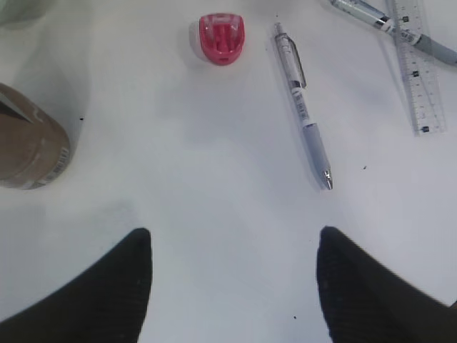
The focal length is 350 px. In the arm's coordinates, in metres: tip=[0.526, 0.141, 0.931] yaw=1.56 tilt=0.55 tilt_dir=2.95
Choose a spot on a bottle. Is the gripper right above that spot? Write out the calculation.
Bottle: at (33, 142)
Spot straight below the gripper: (209, 233)
Error right in the image ≈ -0.109 m
Error up in the image ≈ 0.055 m
Image right, in the arm's axes = (cos(yaw), sin(yaw)) = (cos(1.56), sin(1.56)) = (0.011, 1.000)
Image up, in the arm's axes = (-sin(yaw), cos(yaw)) = (-1.000, 0.011)
Move = error right × image right + error up × image up = -0.109 × (0.011, 1.000) + 0.055 × (-1.000, 0.011) = (-0.056, -0.108) m
New position = tip + move = (0.526, 0.141) + (-0.056, -0.108) = (0.470, 0.033) m
Length of the move = √((-0.056)² + (-0.108)²) = 0.122 m
Lined up (within 0.02 m)? 0.122 ≥ 0.02, so no
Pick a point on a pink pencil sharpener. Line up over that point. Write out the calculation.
Pink pencil sharpener: at (221, 28)
Spot straight below the gripper: (209, 233)
Error right in the image ≈ 0.006 m
Error up in the image ≈ 0.165 m
Image right, in the arm's axes = (cos(yaw), sin(yaw)) = (cos(1.56), sin(1.56)) = (0.011, 1.000)
Image up, in the arm's axes = (-sin(yaw), cos(yaw)) = (-1.000, 0.011)
Move = error right × image right + error up × image up = 0.006 × (0.011, 1.000) + 0.165 × (-1.000, 0.011) = (-0.165, 0.008) m
New position = tip + move = (0.526, 0.141) + (-0.165, 0.008) = (0.361, 0.149) m
Length of the move = √((-0.165)² + 0.008²) = 0.165 m
Lined up already (within 0.02 m)? 0.165 ≥ 0.02, so no
